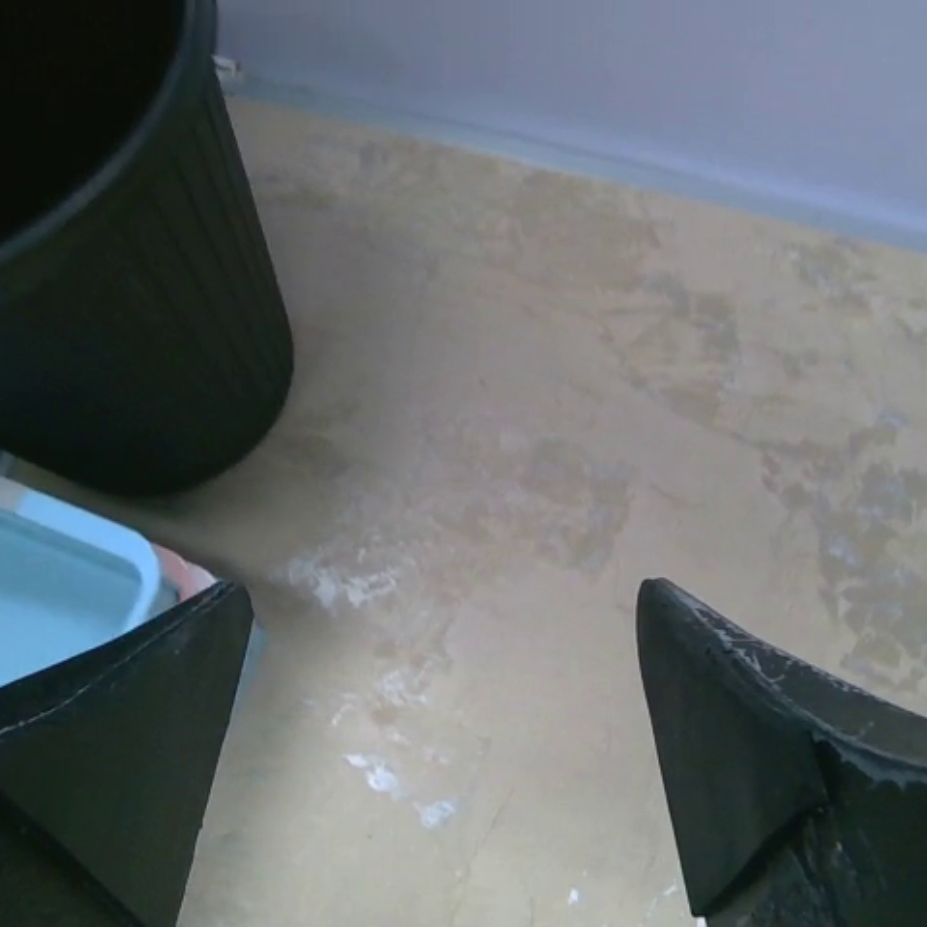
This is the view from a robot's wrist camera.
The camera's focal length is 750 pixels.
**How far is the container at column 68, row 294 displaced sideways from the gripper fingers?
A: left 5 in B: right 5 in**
A: left 5 in

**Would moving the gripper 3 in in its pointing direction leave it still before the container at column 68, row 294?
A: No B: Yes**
B: Yes

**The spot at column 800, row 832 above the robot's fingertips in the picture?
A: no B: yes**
A: no

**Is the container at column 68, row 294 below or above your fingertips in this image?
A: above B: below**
A: above

